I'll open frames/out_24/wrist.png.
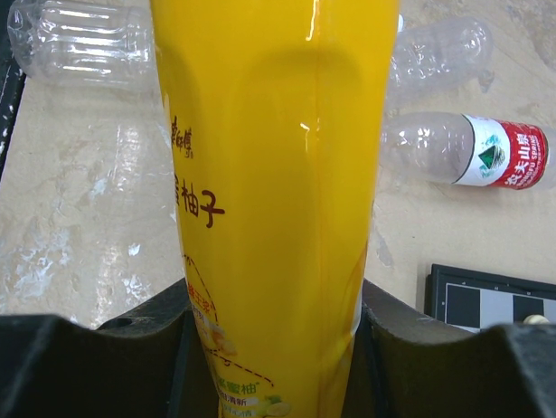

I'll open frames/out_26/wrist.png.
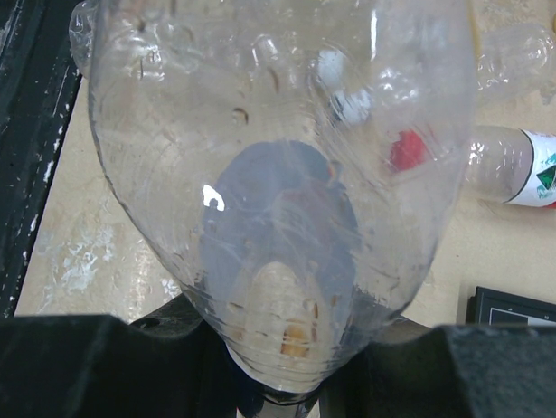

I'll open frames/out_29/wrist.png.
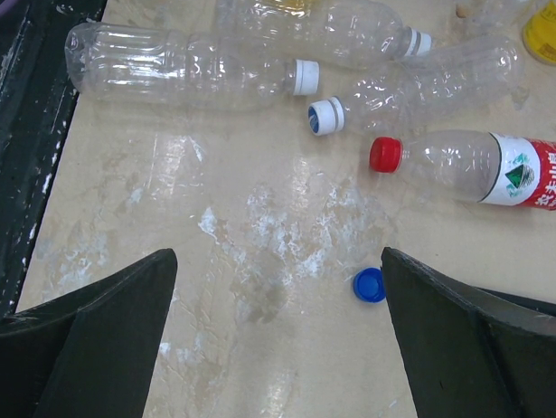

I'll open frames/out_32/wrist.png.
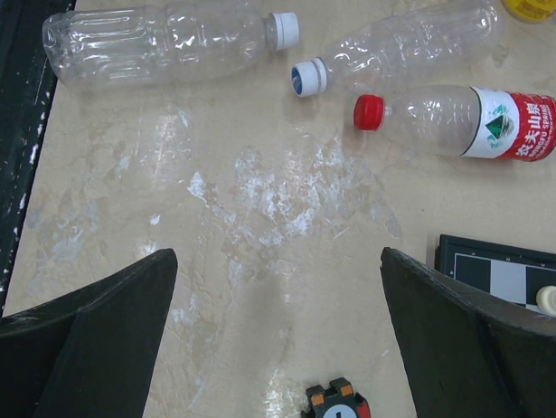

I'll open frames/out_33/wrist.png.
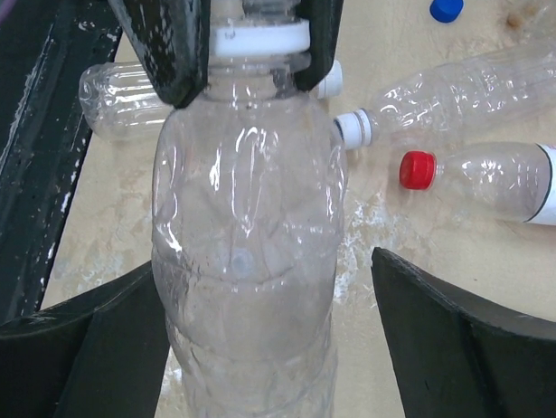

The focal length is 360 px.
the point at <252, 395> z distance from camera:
10.1 cm
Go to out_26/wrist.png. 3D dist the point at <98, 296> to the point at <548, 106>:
47.2 cm
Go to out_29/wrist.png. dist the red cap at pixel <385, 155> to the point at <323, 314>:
15.1 cm
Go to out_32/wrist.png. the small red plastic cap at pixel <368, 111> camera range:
31.7 cm
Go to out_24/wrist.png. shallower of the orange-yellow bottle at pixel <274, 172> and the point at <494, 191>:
the orange-yellow bottle at pixel <274, 172>
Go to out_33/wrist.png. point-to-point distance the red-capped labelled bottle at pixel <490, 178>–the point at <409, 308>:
22.1 cm
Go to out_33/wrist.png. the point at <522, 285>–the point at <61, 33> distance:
48.5 cm
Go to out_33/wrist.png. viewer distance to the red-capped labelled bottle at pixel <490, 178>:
27.8 cm
